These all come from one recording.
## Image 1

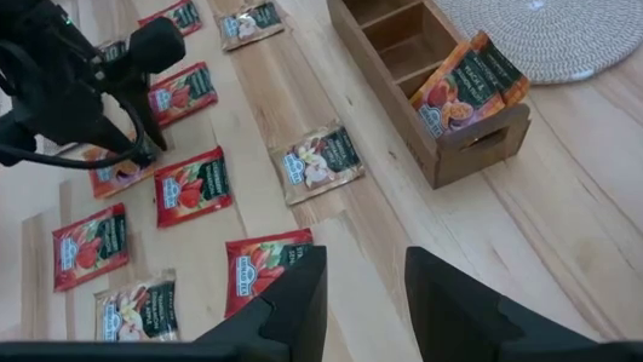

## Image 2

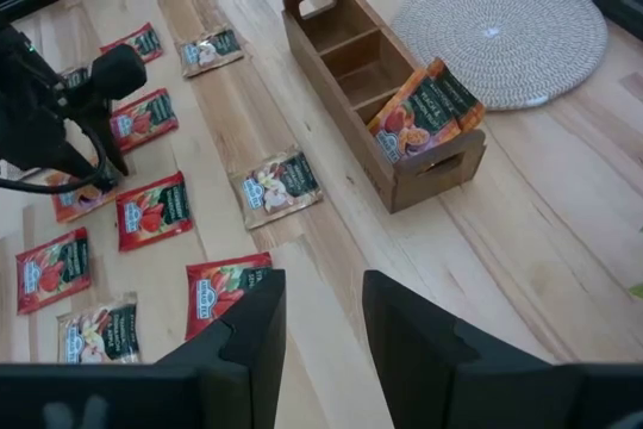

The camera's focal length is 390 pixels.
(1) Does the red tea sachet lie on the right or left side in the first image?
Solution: left
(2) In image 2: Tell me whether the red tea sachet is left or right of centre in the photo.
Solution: left
